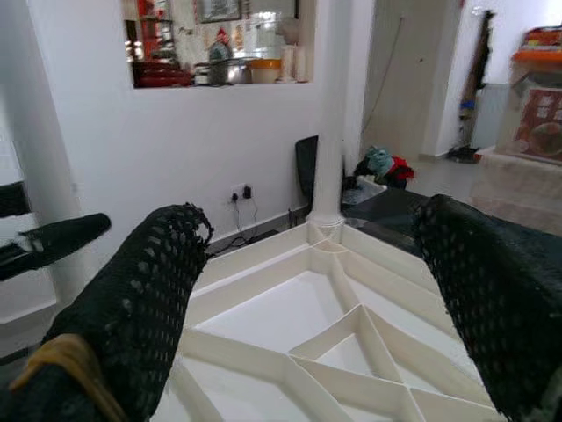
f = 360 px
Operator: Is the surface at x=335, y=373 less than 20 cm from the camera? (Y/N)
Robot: N
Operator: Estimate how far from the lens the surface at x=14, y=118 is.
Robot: 25.3 cm
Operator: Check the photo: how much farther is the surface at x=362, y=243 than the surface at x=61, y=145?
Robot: 19.0 cm
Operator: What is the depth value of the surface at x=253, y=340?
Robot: 34.2 cm
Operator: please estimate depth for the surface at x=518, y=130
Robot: 101.3 cm
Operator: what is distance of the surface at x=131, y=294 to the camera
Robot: 6.2 cm
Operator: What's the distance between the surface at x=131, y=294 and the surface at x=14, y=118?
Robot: 26.3 cm
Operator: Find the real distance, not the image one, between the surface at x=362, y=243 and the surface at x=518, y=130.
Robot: 82.6 cm
